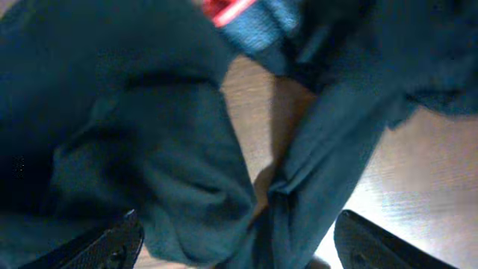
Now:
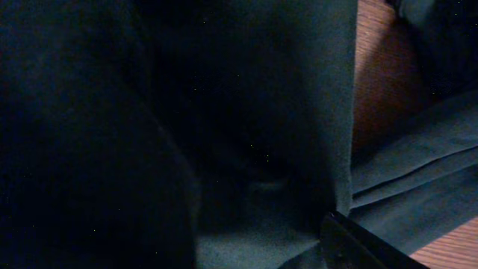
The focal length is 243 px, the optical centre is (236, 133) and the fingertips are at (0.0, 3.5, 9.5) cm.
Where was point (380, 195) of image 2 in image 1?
[307, 171]
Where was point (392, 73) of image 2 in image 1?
[291, 98]
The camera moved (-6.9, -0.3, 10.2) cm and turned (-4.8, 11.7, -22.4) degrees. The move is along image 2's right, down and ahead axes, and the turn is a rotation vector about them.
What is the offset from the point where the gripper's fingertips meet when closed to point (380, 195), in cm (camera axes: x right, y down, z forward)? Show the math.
In image 1: (307, 171)
Lens distortion: small
Corrected for the turn = (307, 171) rotated by (4.8, -11.7, 22.4) degrees = (241, 164)
Shift in x = 241 - 380 = -139 px
Pixels from centre = 241 - 236 = 5 px
Depth = (focal length * move right - pixels from centre * move ahead) / shift = (243 * (-6.9) - 5 * 10.2) / (-139) = (-1676.7 - 51) / (-139) = -1727.7 / (-139) = 12.4 cm
Right of the camera = (x - centre x) * depth / focal length = (380 - 236) * 12.4 / 243 = 7.3 cm
Down from the camera = (y - centre y) * depth / focal length = (195 - 133) * 12.4 / 243 = 3.2 cm
From the fingertips = (right, down, depth) - fingertips = (7.3, 3.2, 12.4) - (0.0, 3.5, 9.5) = (7.3, -0.3, 2.9) cm
Is that point where the fingertips would close? no
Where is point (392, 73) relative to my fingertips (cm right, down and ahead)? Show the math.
In image 1: (291, 98)
Lens distortion: small
Corrected for the turn = (291, 98) rotated by (4.8, -11.7, 22.4) degrees = (255, 93)
Shift in x = 255 - 392 = -137 px
Pixels from centre = 255 - 236 = 19 px
Depth = (focal length * move right - pixels from centre * move ahead) / shift = (243 * (-6.9) - 19 * 10.2) / (-137) = (-1676.7 - 193.8) / (-137) = -1870.5 / (-137) = 13.7 cm
Right of the camera = (x - centre x) * depth / focal length = (392 - 236) * 13.7 / 243 = 8.8 cm
Down from the camera = (y - centre y) * depth / focal length = (73 - 133) * 13.7 / 243 = -3.4 cm
From the fingertips = (right, down, depth) - fingertips = (8.8, -3.4, 13.7) - (0.0, 3.5, 9.5) = (8.8, -6.9, 4.2) cm
Is that point where the fingertips would close? no
